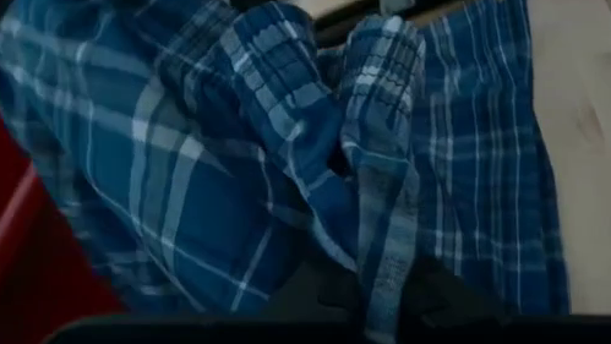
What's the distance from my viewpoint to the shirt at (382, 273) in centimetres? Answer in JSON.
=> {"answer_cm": 8.0}
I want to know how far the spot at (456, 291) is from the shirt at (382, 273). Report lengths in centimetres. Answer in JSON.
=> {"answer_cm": 1.8}
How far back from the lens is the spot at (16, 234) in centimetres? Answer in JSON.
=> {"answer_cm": 31.5}
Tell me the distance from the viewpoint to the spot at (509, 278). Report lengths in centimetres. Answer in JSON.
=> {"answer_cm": 31.5}
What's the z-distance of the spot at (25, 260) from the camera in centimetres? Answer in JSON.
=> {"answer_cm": 32.2}
